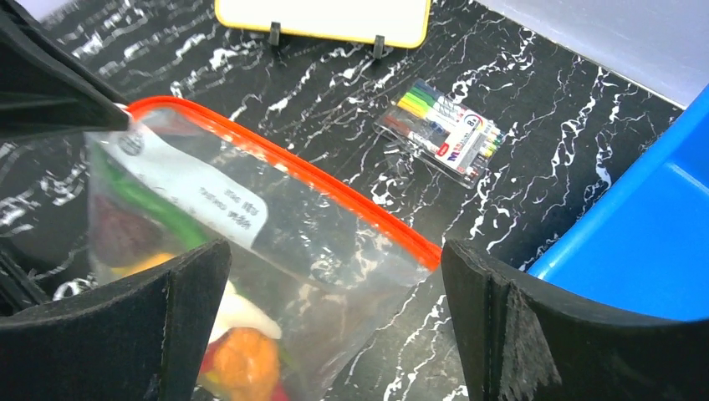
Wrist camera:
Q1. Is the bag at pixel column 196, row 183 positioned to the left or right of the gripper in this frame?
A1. left

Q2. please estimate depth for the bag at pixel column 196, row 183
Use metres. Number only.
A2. 0.252

